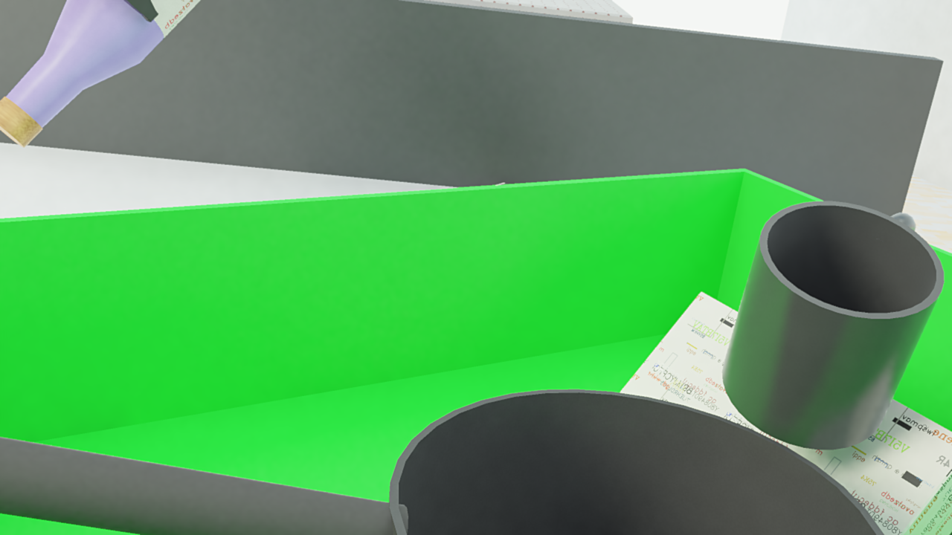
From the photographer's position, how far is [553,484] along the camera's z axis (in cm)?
44.4

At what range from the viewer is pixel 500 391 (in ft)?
2.057

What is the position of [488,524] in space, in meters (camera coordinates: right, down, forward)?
(0.005, 0.108, 0.437)

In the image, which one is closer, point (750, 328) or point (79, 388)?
point (750, 328)

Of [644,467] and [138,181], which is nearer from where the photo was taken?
[644,467]

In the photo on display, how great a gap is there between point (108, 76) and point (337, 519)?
0.465 metres

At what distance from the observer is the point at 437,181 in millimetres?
1016

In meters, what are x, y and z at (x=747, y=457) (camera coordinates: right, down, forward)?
(0.109, 0.076, 0.418)

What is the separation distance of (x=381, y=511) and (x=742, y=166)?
0.765m

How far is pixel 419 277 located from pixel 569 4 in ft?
5.296

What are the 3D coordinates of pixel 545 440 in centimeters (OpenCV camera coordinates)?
(2.9, 7.2, 43.5)

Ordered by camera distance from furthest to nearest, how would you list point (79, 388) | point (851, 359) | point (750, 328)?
point (79, 388), point (750, 328), point (851, 359)

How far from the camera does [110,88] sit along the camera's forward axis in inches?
38.22

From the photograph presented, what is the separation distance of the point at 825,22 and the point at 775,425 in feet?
16.958

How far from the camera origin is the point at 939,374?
23.76 inches

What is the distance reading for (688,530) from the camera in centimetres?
44.1

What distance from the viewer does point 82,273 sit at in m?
0.502

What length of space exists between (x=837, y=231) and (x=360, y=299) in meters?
0.263

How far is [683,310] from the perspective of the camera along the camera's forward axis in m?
0.737

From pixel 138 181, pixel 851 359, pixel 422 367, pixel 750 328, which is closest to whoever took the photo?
pixel 851 359

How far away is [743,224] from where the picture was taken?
0.722 metres

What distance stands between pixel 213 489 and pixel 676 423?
0.196 metres

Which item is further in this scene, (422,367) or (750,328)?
(422,367)
